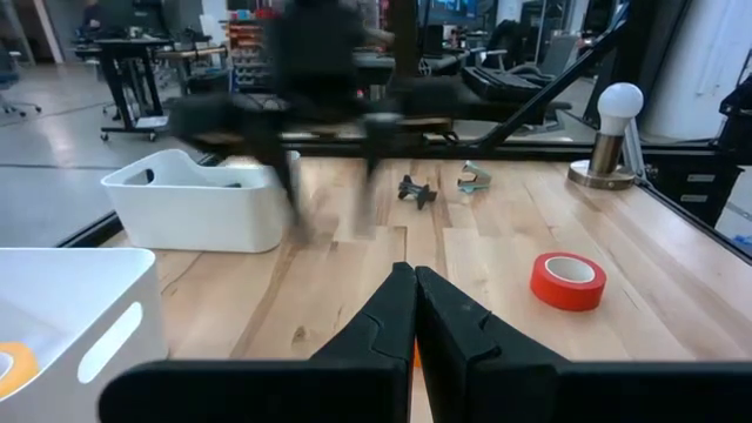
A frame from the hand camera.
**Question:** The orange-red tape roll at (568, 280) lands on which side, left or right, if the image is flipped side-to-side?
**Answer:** Left

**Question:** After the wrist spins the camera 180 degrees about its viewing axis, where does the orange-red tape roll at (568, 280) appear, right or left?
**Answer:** Left

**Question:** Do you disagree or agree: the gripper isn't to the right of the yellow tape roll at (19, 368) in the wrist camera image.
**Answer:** Disagree

